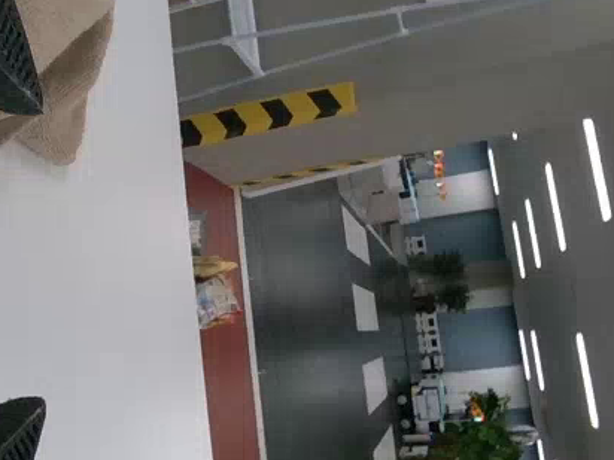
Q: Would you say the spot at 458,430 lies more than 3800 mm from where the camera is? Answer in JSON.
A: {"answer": true}
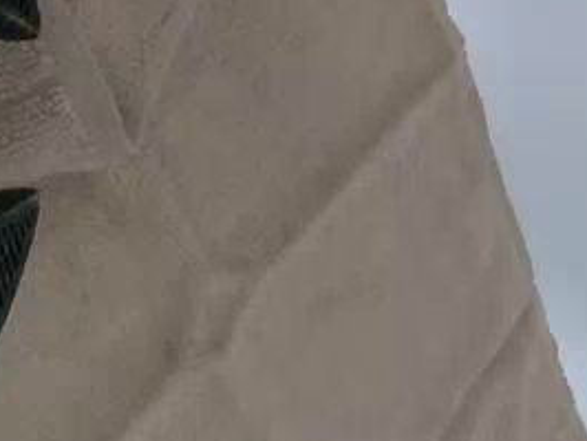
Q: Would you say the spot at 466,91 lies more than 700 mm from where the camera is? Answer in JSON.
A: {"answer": false}
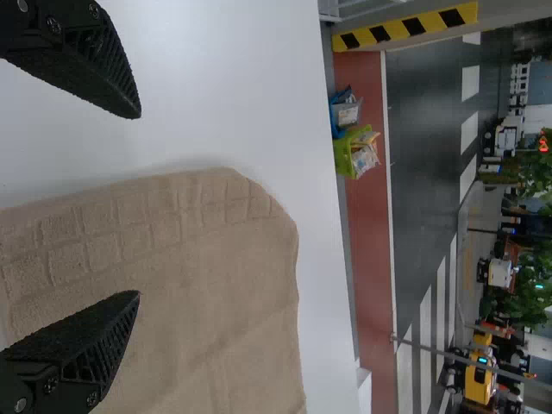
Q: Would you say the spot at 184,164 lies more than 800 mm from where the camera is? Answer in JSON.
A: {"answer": false}
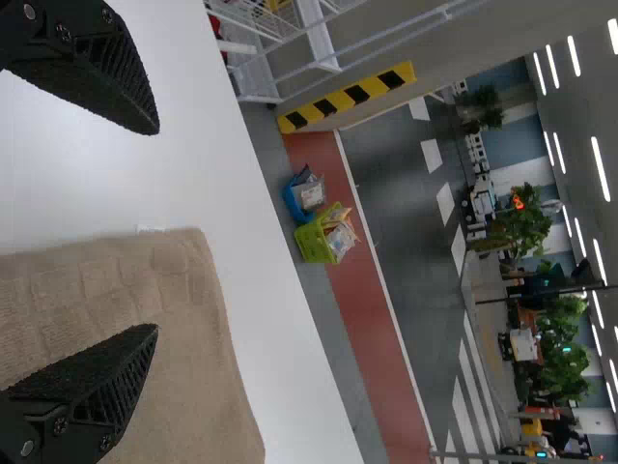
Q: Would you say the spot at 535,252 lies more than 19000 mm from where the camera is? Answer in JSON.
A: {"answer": false}
